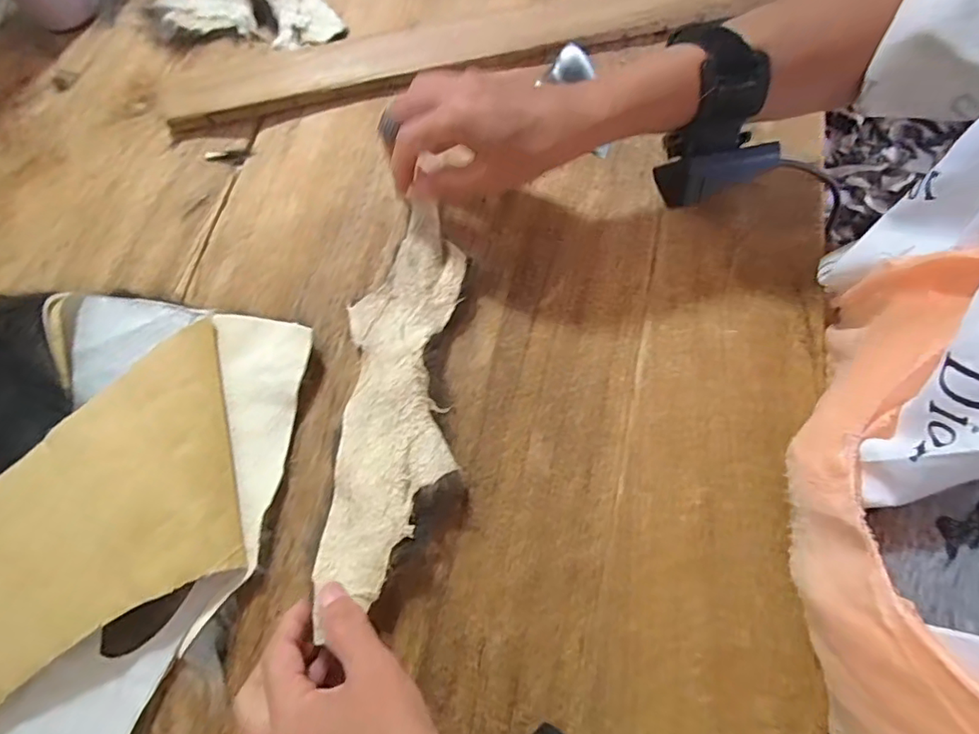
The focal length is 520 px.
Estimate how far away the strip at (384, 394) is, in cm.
31.9
